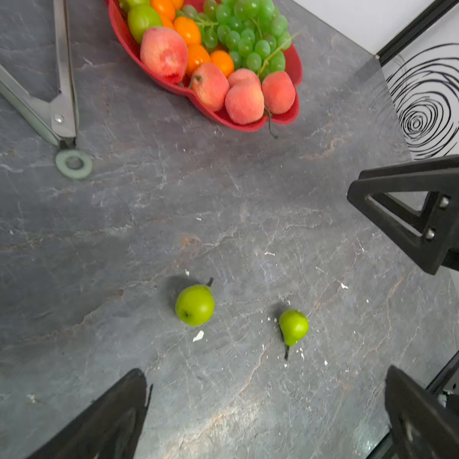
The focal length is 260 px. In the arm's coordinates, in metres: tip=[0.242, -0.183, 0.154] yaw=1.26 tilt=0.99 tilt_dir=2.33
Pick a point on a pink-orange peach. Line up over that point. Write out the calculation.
Pink-orange peach: at (163, 51)
Spot straight below the gripper: (153, 358)
Gap right in the image ≈ -0.039 m (measured in the arm's xy plane; from this camera angle, the point appears right of the landing spot)
Gap up in the image ≈ 0.227 m
Image right, in the arm's axes = (cos(yaw), sin(yaw)) = (cos(1.26), sin(1.26)) = (0.306, 0.952)
Image up, in the arm's axes = (-sin(yaw), cos(yaw)) = (-0.952, 0.306)
Move = gap right · image right + gap up · image up = -0.039 · (0.306, 0.952) + 0.227 · (-0.952, 0.306) = (-0.228, 0.032) m
Target = tip + move = (0.242, -0.183) + (-0.228, 0.032) = (0.014, -0.151) m
Distance to move = √((-0.228)² + 0.032²) = 0.230 m
Lined up before the move (within 0.02 m)? 0.230 ≥ 0.02, so no
